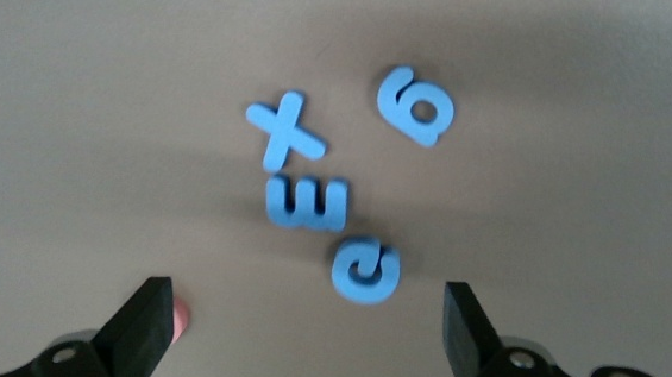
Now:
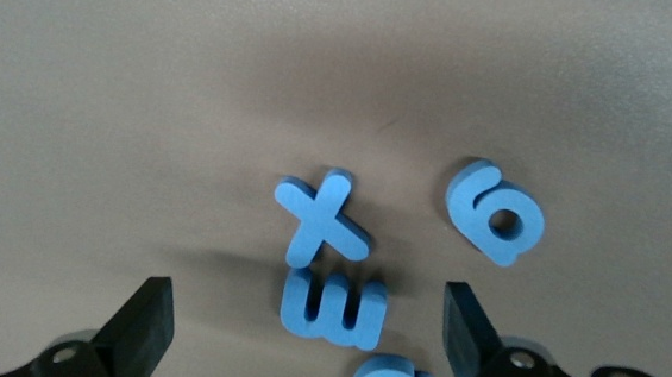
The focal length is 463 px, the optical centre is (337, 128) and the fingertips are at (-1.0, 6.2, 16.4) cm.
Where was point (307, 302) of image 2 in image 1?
[285, 199]
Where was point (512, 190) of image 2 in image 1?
[423, 84]
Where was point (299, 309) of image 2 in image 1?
[280, 205]
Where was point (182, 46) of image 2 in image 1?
[160, 13]
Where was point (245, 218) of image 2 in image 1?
[227, 137]
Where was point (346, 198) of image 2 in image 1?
[300, 111]
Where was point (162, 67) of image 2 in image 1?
[148, 31]
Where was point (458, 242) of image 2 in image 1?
[393, 133]
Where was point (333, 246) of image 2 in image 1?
[297, 150]
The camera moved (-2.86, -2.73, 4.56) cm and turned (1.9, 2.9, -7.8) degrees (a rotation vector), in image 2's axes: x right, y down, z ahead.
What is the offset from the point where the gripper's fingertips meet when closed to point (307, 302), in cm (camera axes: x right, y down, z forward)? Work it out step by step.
Same point in image 1: (285, 199)
Lens distortion: small
Without the rotation = (285, 199) rotated by (-1.9, -2.9, 7.8) degrees = (250, 206)
Shift in y = 206 − 302 = -96 px
Pixels from centre = 206 − 128 = 78 px
Depth = (focal length × move down − pixels from centre × move ahead) ÷ shift = (463 × (-2.73) − 78 × 4.56) ÷ (-96) = (-1263.99 − 355.68) ÷ (-96) = -1619.67 ÷ (-96) = 16.9 cm
Right of the camera = (x − centre x) × depth ÷ focal length = (307 − 337) × 16.9 ÷ 463 = -1.1 cm
Down from the camera = (y − centre y) × depth ÷ focal length = (302 − 128) × 16.9 ÷ 463 = 6.4 cm
From the fingertips = (right, down, depth) − fingertips = (-1.1, 6.4, 16.9) − (-1.0, 6.2, 16.4) = (-0.1, 0.2, 0.5) cm
Between the fingers? yes
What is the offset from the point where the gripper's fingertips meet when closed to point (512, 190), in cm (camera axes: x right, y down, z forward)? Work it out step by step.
Same point in image 1: (423, 84)
Lens distortion: small
Without the rotation = (423, 84) rotated by (-1.9, -2.9, 7.8) degrees = (403, 110)
Shift in x = 403 − 512 = -109 px
Pixels from centre = 403 − 337 = 66 px
Depth = (focal length × move right − pixels from centre × move ahead) ÷ shift = (463 × (-2.86) − 66 × 4.56) ÷ (-109) = (-1324.18 − 300.96) ÷ (-109) = -1625.14 ÷ (-109) = 14.9 cm
Right of the camera = (x − centre x) × depth ÷ focal length = (512 − 337) × 14.9 ÷ 463 = 5.6 cm
Down from the camera = (y − centre y) × depth ÷ focal length = (190 − 128) × 14.9 ÷ 463 = 2.0 cm
From the fingertips = (right, down, depth) − fingertips = (5.6, 2.0, 14.9) − (-1.0, 6.2, 16.4) = (6.6, -4.2, -1.5) cm
Between the fingers? no
